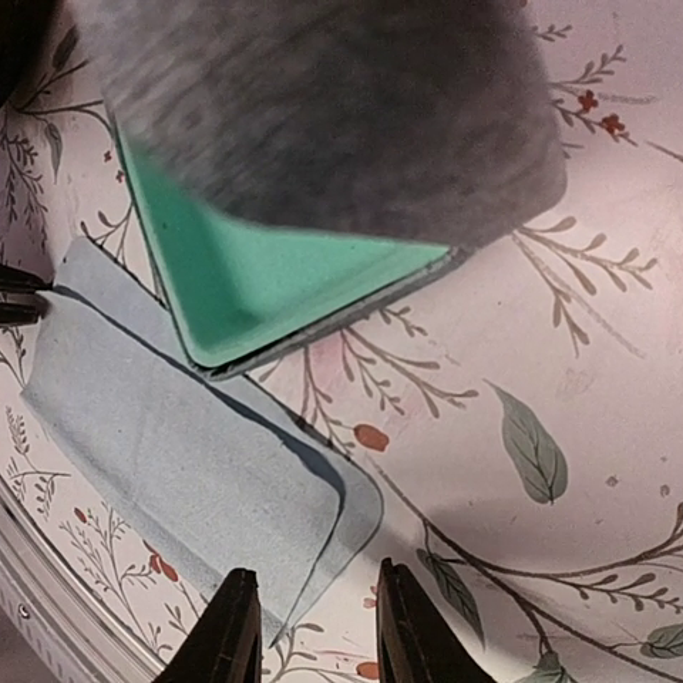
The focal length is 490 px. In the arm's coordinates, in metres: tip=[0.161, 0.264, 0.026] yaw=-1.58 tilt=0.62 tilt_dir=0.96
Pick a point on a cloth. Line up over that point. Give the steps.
Cloth: pixel (209, 468)
Spot straight below the gripper: (357, 547)
Offset right in the image ≈ -0.044 m
Offset up in the image ≈ 0.014 m
Image right, in the arm's axes = (cos(yaw), sin(yaw)) = (cos(-1.58), sin(-1.58)) = (-0.009, -1.000)
Image up, in the arm's axes = (-sin(yaw), cos(yaw)) = (1.000, -0.009)
Move = offset right · image right + offset up · image up = -0.044 · (-0.009, -1.000) + 0.014 · (1.000, -0.009) = (0.014, 0.044) m
Goal = tip + move = (0.161, 0.264) + (0.014, 0.044) = (0.175, 0.308) m
Length of the move = √(0.014² + 0.044²) = 0.046 m
Lined up before moving (within 0.02 m)? 0.046 ≥ 0.02, so no
